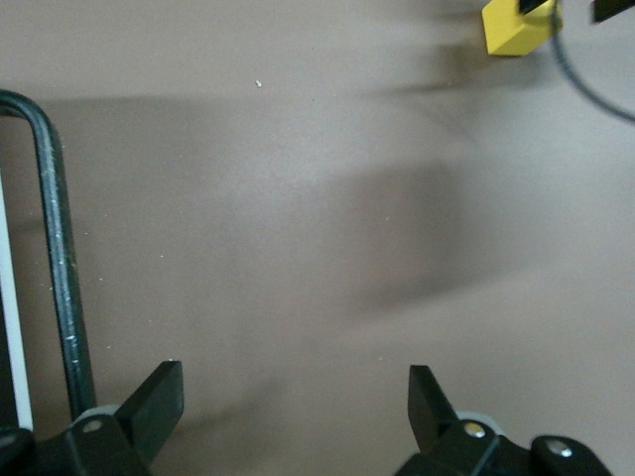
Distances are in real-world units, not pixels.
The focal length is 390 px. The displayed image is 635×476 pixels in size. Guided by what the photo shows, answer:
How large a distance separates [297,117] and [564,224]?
0.985 ft

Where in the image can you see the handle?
(55,248)

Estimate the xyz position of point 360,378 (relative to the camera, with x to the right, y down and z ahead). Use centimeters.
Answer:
(3.5, 11.8, 33.2)

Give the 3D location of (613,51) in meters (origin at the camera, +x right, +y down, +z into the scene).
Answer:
(0.340, -0.222, 0.443)

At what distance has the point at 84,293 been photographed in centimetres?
28.2

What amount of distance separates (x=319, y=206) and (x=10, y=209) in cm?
23.1

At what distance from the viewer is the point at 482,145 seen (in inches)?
15.13

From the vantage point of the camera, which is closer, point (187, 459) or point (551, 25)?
point (187, 459)

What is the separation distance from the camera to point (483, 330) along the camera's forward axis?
36.8 cm

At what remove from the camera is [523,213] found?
391 millimetres

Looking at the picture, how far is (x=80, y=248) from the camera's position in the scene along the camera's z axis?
284 mm

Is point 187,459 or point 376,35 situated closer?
point 187,459

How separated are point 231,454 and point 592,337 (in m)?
0.38

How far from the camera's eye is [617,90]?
441 mm

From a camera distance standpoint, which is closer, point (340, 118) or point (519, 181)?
point (340, 118)

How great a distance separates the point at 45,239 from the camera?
0.28 metres

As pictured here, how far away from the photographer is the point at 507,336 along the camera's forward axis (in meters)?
0.38

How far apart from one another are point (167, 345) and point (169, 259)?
0.07m
